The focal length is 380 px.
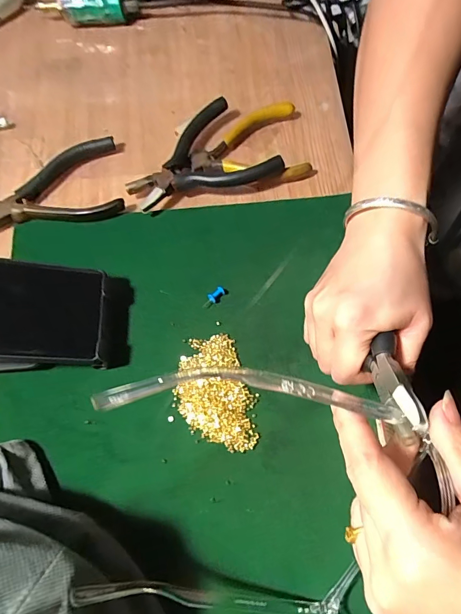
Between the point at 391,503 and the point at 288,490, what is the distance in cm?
13.5

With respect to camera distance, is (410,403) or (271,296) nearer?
(410,403)

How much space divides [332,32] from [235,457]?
0.465 metres

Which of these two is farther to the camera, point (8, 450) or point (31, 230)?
point (31, 230)

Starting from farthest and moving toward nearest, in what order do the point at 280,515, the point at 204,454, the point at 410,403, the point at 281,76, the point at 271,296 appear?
the point at 281,76 > the point at 271,296 > the point at 204,454 > the point at 280,515 > the point at 410,403

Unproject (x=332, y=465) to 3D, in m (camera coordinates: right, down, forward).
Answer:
(0.074, 0.113, 0.242)

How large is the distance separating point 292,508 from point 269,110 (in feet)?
1.139

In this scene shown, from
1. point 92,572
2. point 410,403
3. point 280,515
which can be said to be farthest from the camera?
point 280,515

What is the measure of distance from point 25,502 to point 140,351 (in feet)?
0.409

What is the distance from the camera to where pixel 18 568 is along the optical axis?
17.1cm

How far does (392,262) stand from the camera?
0.687ft

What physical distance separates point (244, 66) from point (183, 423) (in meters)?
0.367

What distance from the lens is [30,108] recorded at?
0.434 metres

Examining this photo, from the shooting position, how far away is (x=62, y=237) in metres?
0.363

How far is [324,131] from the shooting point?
38.6 cm

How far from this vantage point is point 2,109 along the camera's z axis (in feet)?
1.431

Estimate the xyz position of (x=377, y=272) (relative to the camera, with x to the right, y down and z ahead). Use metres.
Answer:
(0.086, -0.018, 0.210)

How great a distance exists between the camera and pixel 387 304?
202 mm

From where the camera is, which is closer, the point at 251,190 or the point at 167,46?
the point at 251,190

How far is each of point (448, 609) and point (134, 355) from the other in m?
0.255

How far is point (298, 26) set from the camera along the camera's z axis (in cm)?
44.9

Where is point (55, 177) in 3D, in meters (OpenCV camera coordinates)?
(-0.148, -0.106, 0.385)

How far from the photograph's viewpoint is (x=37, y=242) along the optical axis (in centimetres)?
36.5
